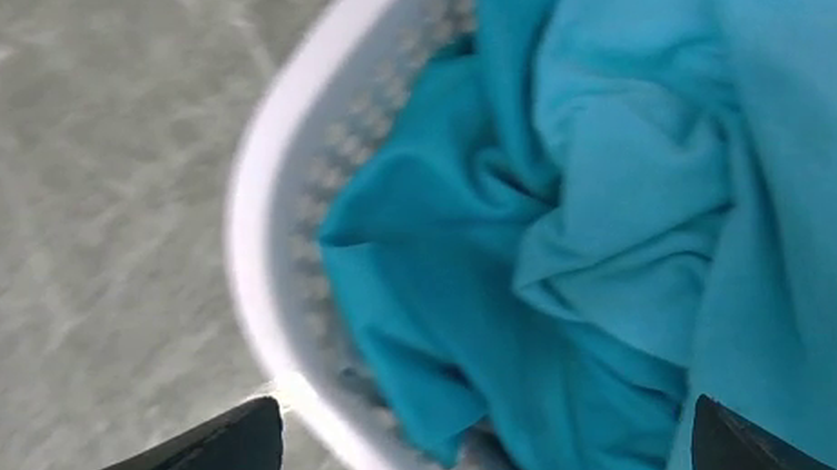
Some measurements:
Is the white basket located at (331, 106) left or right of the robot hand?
left

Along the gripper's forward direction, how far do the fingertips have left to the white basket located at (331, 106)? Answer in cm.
9.2

